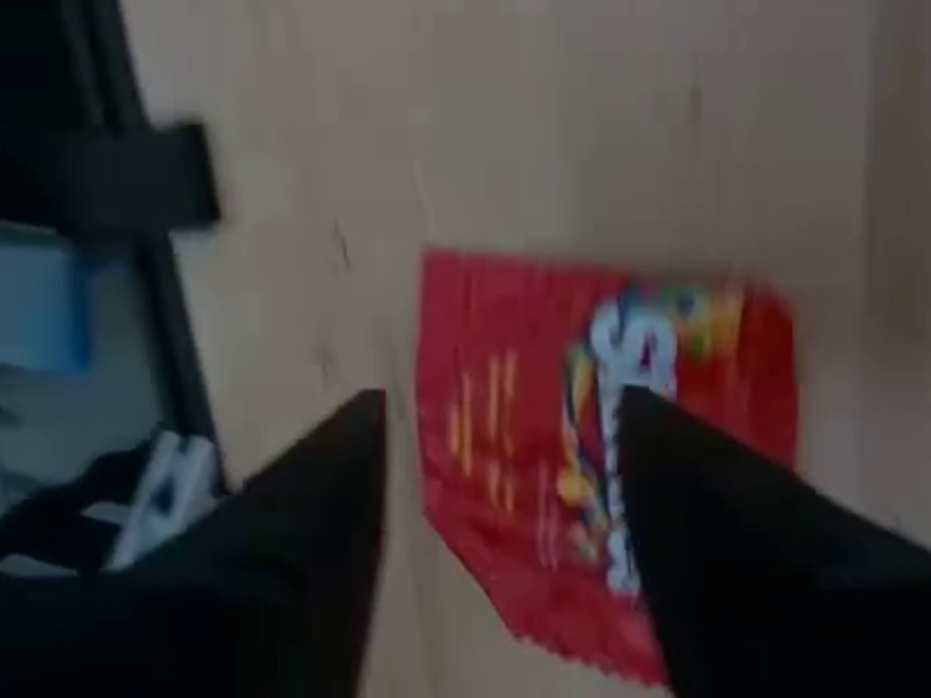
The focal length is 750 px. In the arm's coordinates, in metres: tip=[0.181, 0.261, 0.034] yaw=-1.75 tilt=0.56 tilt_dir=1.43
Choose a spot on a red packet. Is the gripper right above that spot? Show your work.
Red packet: pixel (514, 421)
Where the gripper would land: (562, 344)
Offset right in the image ≈ -0.007 m
Offset up in the image ≈ -0.018 m
Image right, in the arm's axes = (cos(yaw), sin(yaw)) = (cos(-1.75), sin(-1.75)) = (-0.178, -0.984)
Image up, in the arm's axes = (-sin(yaw), cos(yaw)) = (0.984, -0.178)
Move = offset right × image right + offset up × image up = -0.007 × (-0.178, -0.984) + (-0.018) × (0.984, -0.178) = (-0.016, 0.010) m
Goal = tip + move = (0.181, 0.261) + (-0.016, 0.010) = (0.165, 0.271) m
Distance to move = √((-0.016)² + 0.010²) = 0.019 m
Lined up (within 0.02 m)? 0.019 < 0.02, so yes
